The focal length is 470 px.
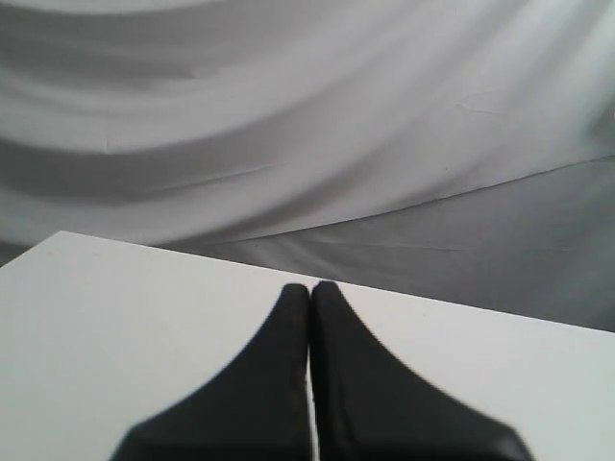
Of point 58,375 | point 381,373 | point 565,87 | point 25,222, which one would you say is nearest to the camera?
point 381,373

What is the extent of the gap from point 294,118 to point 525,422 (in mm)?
838

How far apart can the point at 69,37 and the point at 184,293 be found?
743 mm

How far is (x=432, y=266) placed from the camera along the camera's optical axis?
1347 millimetres

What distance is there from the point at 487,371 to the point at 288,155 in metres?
0.76

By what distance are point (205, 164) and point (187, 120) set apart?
0.12m

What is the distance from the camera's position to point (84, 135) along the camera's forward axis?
3.958ft

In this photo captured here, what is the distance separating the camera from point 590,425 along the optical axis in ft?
1.79

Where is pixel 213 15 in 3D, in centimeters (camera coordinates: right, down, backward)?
(-20.8, -43.8, -107.7)

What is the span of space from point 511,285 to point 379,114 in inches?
24.50

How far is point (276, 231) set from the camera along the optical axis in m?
1.33

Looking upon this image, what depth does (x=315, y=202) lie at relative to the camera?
128.1 centimetres

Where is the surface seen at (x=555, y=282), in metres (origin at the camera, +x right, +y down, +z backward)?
(0.691, 0.203, -1.318)

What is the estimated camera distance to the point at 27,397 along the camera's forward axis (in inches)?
19.85

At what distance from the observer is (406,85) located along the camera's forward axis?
114.7cm

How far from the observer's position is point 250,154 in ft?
4.01

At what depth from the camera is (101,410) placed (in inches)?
19.63

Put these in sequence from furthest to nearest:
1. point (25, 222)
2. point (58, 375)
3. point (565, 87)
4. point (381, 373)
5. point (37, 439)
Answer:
point (25, 222) > point (565, 87) > point (58, 375) > point (37, 439) > point (381, 373)

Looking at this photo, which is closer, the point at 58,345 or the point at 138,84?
the point at 58,345

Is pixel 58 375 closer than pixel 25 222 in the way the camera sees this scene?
Yes

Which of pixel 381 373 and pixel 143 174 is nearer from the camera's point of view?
pixel 381 373

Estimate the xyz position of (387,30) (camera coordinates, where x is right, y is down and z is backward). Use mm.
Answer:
(189, -414, -1099)

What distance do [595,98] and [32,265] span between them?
122.5 cm
